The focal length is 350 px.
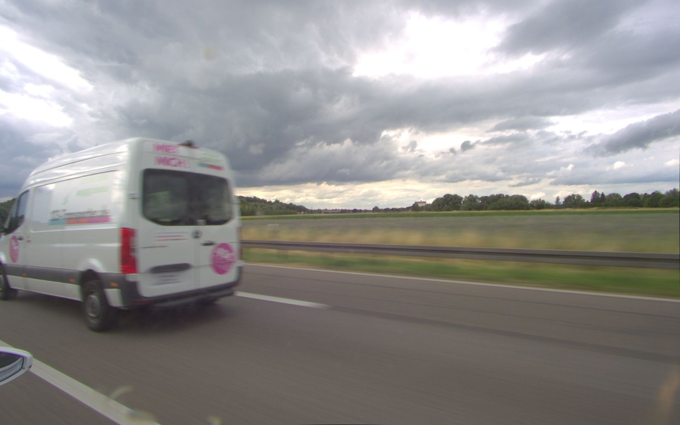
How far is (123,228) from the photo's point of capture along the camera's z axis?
176 inches

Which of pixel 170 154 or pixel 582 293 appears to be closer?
pixel 170 154

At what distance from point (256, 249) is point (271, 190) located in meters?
0.95

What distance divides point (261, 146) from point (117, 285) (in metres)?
2.62

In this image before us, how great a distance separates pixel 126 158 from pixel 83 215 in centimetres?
121

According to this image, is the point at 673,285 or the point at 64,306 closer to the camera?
the point at 64,306

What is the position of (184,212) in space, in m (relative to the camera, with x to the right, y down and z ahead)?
(-1.80, -0.08, 4.01)

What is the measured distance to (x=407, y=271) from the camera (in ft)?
31.9

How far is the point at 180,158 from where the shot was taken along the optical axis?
4081 mm

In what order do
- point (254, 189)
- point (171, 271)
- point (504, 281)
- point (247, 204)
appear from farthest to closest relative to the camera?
1. point (504, 281)
2. point (254, 189)
3. point (247, 204)
4. point (171, 271)

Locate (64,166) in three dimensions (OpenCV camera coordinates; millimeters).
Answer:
(-4539, -824, 5732)

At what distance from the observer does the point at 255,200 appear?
214 inches

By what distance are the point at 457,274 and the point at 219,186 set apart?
20.5 ft

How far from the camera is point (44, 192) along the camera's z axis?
606 cm

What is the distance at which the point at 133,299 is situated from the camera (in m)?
4.24

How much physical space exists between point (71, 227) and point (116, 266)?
1.52 meters

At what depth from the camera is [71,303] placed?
635cm

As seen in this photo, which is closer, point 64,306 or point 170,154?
point 170,154

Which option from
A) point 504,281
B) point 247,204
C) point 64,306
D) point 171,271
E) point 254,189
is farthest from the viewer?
point 504,281

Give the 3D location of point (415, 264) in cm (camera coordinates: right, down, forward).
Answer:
(264, 153, 1220)

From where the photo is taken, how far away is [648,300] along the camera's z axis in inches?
255

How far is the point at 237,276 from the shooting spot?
4.60 meters

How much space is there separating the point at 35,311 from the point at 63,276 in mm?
1341
